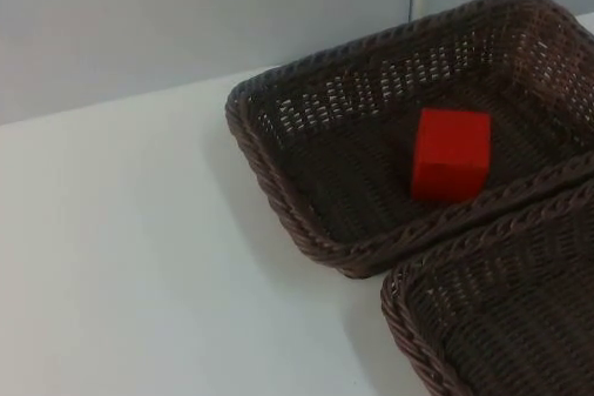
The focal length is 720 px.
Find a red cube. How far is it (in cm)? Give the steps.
Position in the image: (450, 154)
Edges: (413, 153), (489, 158)
Size in pixels = sqrt((489 - 413)^2 + (158 - 153)^2) = 76 px
Actual size: about 5.3 cm
Distance = focal length * actual size / size in pixels = 720 * 5.3 / 76 = 50.2 cm
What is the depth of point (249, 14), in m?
0.62
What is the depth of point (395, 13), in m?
0.66
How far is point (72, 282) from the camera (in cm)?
54.2
